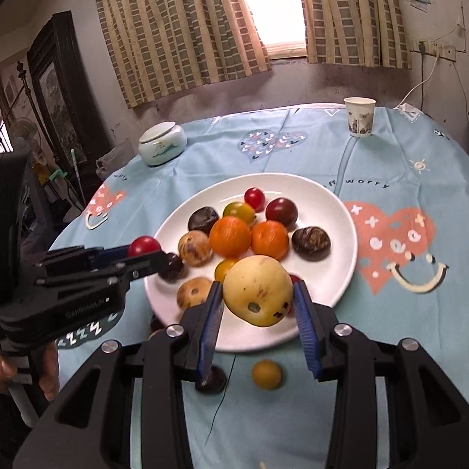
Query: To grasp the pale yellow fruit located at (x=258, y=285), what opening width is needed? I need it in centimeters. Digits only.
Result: 3.7
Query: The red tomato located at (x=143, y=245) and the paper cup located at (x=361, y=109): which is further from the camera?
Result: paper cup
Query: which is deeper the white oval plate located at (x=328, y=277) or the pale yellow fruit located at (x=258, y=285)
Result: white oval plate
